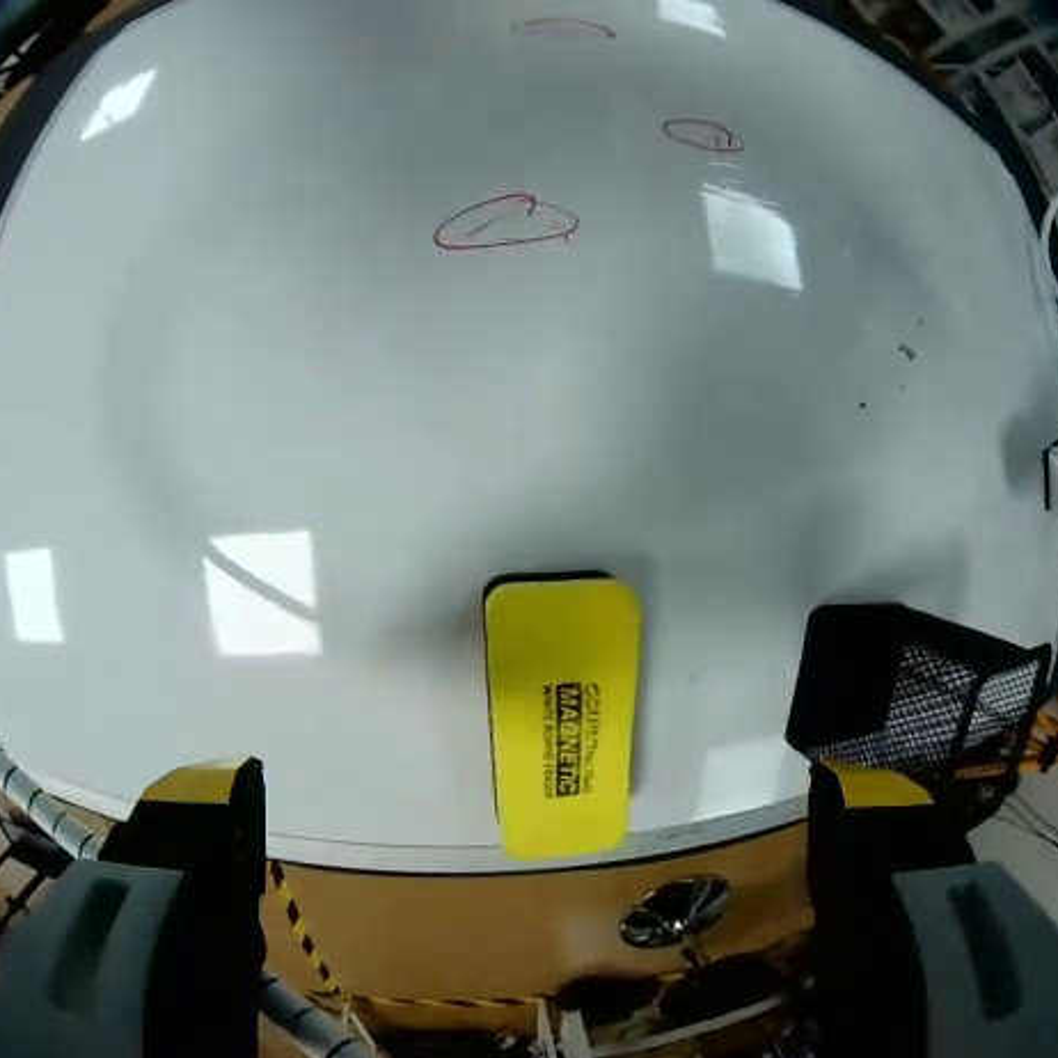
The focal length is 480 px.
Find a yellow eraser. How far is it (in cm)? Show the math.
Pixel: (562, 635)
Edges: (492, 718), (634, 713)
Span in the image = √((634 - 492)² + (718 - 713)²) = 142 px
True span ≈ 4.8 cm
Depth = focal length · true span / span in the image = 480 · 4.8 / 142 = 16.2 cm
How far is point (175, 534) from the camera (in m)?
0.151
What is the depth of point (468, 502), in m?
0.166
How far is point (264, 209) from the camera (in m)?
0.136
